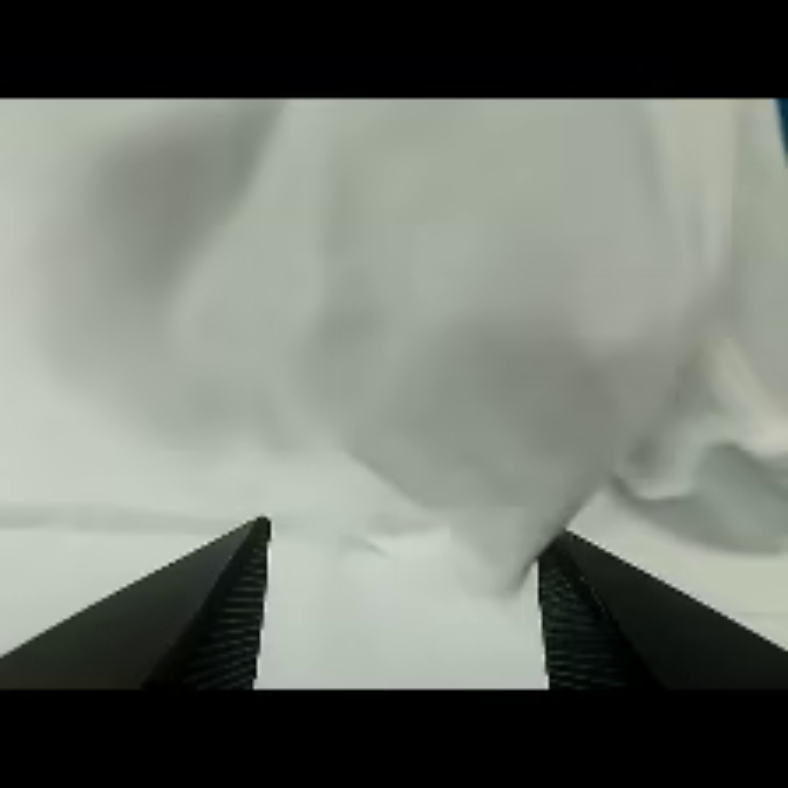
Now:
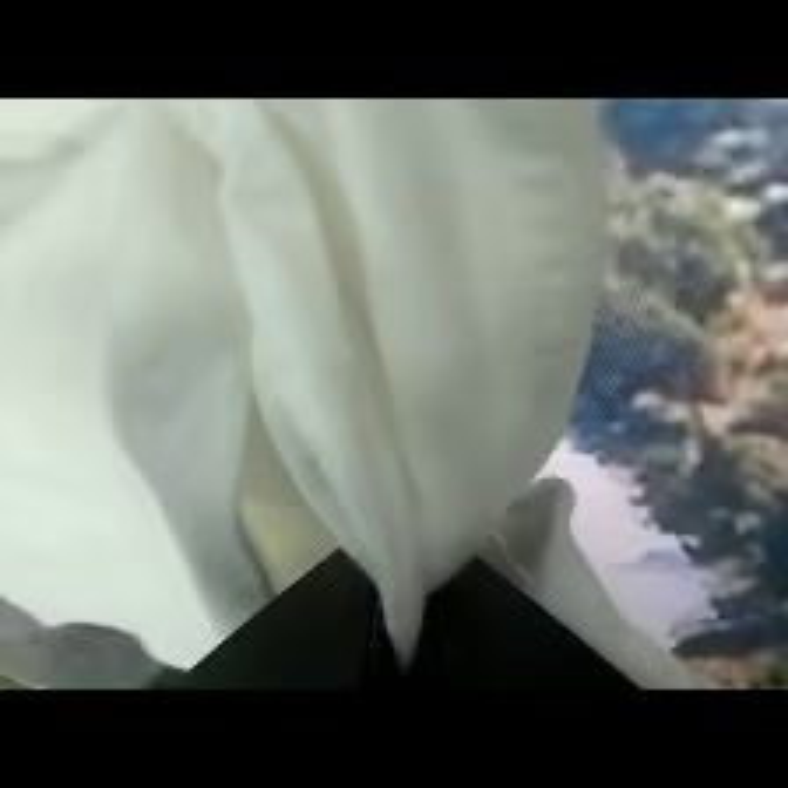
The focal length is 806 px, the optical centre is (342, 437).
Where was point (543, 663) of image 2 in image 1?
on the gripper
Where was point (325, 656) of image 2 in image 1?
on the gripper
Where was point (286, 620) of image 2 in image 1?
on the gripper
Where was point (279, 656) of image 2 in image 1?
on the gripper
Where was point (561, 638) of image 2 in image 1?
on the gripper
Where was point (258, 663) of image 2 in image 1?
on the gripper
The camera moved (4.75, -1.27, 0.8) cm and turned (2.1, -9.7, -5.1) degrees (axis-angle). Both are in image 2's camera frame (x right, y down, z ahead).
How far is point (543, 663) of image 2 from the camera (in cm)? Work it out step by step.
Same point in image 1: it moves with the camera, so can't triangulate
Estimated depth ≈ 10.9 cm
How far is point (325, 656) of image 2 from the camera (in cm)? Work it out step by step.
Same point in image 1: it moves with the camera, so can't triangulate
Estimated depth ≈ 11.1 cm
